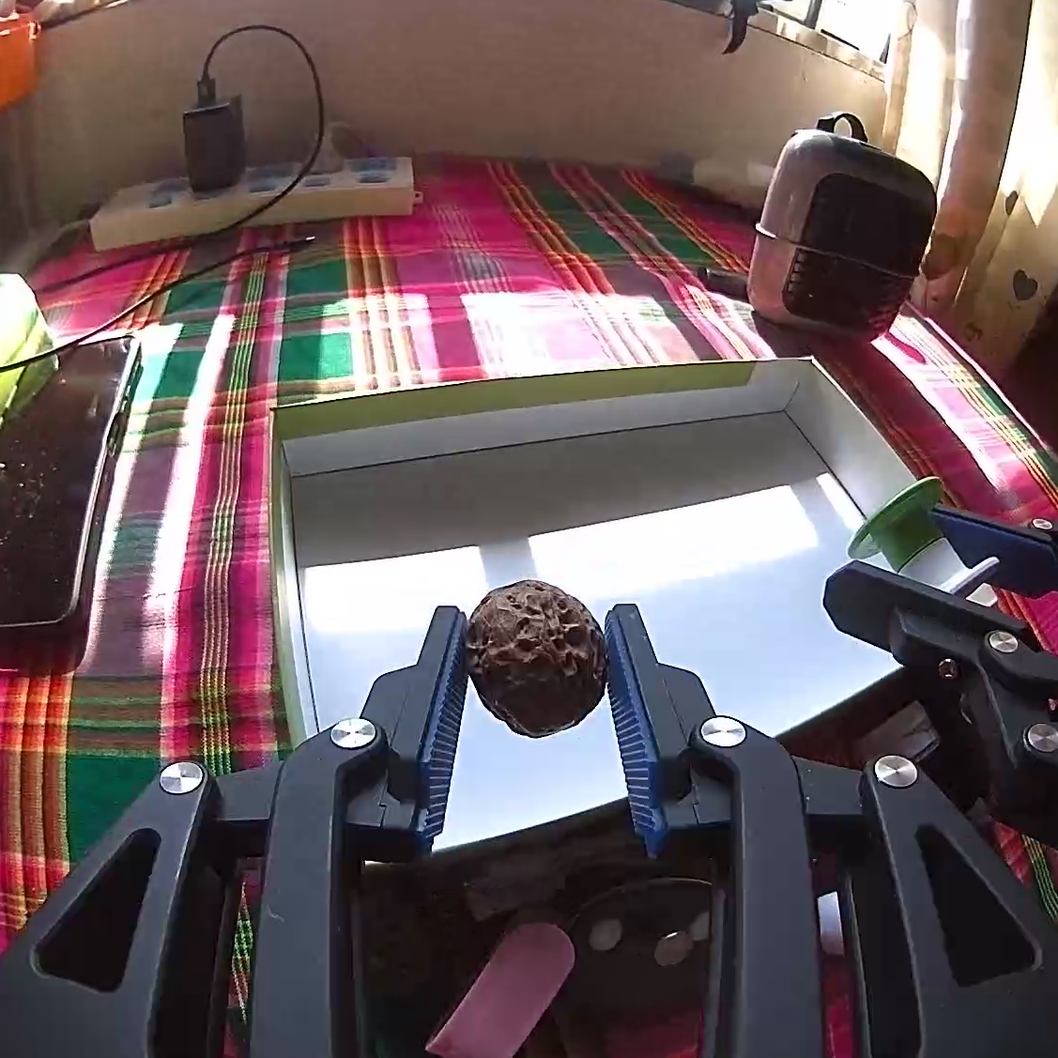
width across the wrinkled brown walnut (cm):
2.7
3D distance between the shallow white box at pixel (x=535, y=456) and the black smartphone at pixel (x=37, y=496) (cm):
20.9
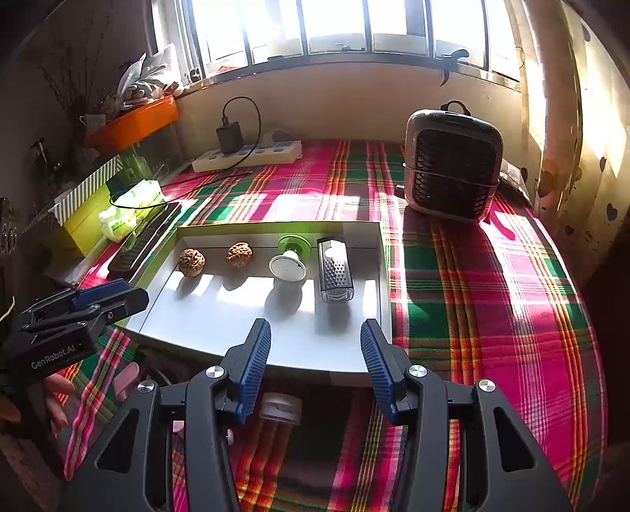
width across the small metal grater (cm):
2.6
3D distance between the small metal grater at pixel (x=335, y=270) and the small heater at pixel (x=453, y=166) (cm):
17.7
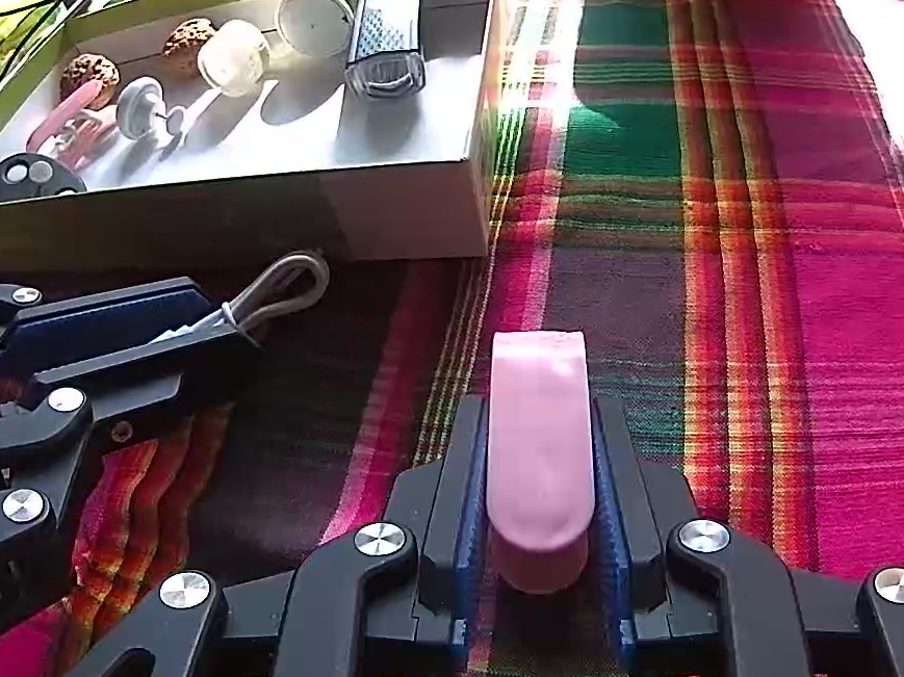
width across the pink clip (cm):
1.8
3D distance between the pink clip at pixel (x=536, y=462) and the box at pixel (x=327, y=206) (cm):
9.2
